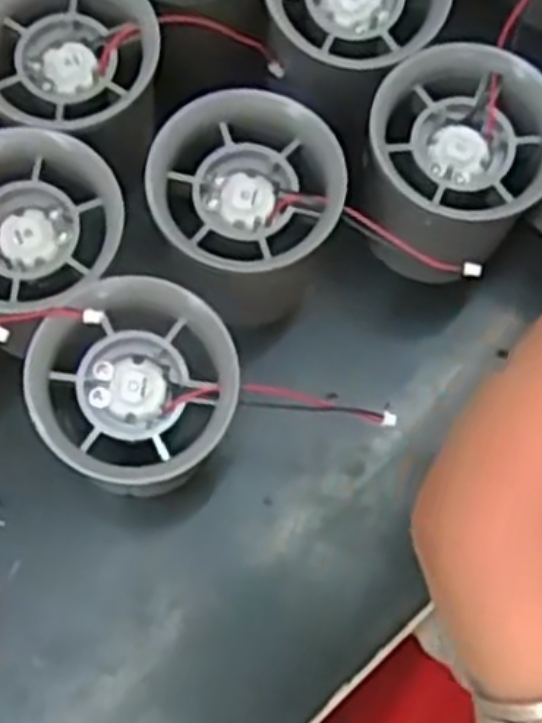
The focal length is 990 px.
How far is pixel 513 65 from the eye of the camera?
0.999 feet

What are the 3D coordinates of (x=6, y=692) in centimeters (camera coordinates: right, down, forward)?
(-7.9, 10.0, 28.5)

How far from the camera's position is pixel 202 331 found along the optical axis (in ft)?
0.90

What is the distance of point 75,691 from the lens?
0.945ft

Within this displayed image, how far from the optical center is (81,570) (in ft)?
0.97

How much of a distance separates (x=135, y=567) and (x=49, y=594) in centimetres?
2.8

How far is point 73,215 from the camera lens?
288 millimetres

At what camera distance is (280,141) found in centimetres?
30.1

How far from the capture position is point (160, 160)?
0.950ft

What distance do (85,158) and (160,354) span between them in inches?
2.42

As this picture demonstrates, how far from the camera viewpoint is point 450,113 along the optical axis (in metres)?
0.31

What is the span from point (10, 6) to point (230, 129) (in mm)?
77

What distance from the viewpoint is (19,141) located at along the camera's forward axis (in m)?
0.29

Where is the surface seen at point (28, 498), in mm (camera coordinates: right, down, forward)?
(-76, 43, 301)

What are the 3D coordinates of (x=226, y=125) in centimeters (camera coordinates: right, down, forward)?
(-1.4, -6.9, 29.9)
